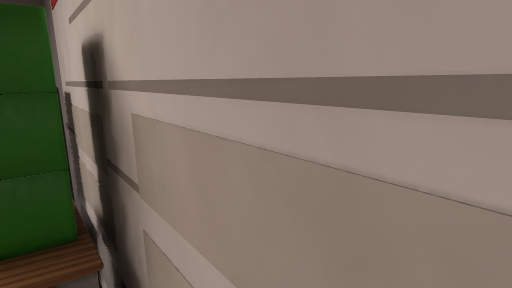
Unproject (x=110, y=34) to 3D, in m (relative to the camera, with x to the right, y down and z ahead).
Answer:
(-0.464, -0.349, 1.043)

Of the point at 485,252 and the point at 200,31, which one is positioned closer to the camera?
the point at 485,252

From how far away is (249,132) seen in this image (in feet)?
1.55

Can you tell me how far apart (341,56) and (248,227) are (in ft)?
0.98

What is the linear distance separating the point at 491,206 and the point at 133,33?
0.85 metres

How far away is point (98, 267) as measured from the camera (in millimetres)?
1087

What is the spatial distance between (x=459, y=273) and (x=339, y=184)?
0.13 m

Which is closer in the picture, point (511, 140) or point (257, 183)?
point (511, 140)

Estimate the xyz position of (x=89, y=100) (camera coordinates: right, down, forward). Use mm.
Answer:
(-779, -203, 1528)

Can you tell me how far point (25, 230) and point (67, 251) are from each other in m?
0.16

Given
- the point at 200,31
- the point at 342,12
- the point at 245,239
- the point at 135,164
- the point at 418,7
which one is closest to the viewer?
the point at 418,7

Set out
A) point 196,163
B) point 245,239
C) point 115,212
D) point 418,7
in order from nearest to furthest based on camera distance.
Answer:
point 418,7 → point 245,239 → point 196,163 → point 115,212

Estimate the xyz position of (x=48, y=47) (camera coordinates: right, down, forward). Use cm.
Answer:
(-70.2, -32.6, 110.5)

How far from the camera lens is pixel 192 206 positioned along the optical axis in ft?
2.22

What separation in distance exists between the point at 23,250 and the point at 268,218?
3.664ft

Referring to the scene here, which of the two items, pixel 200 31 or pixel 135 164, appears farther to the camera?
pixel 135 164

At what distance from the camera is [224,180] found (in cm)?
54.7

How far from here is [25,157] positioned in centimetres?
111.2

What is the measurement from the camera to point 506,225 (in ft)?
0.74

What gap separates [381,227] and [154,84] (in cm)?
62.3

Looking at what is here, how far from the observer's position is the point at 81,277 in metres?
1.08

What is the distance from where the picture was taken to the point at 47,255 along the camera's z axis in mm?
1146

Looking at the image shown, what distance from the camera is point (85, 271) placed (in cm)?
106.5
